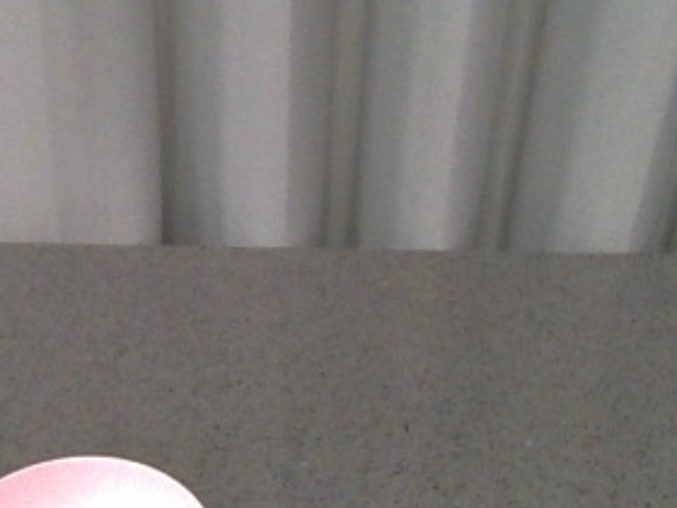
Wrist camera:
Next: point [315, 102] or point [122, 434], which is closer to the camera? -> point [122, 434]
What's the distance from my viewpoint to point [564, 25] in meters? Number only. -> 0.694
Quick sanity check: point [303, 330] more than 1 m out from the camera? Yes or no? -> No
